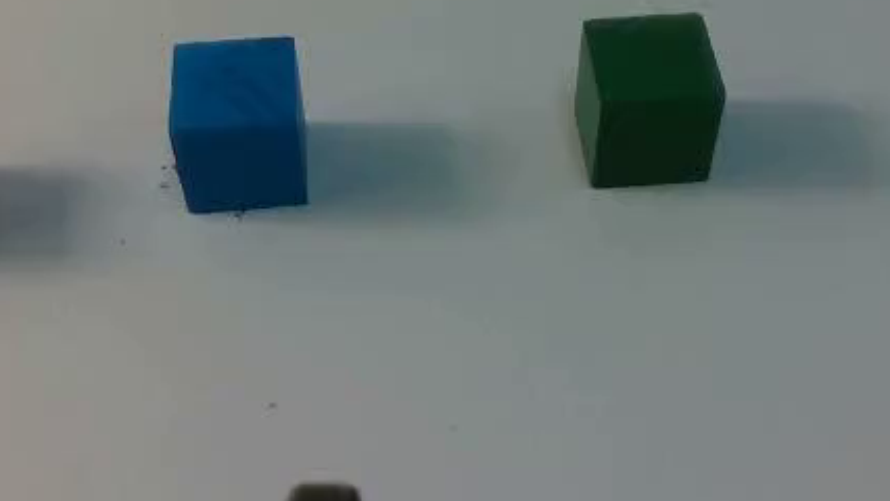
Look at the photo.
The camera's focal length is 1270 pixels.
<question>I'm wondering whether the blue cube is less wide than 7 centimeters. True or false?</question>
<answer>True</answer>
<question>Work out how far the blue cube is from the camera's viewpoint. (in cm) Reply in plain English.</question>
<answer>From where the picture was taken, the blue cube is about 48.2 centimeters away.</answer>
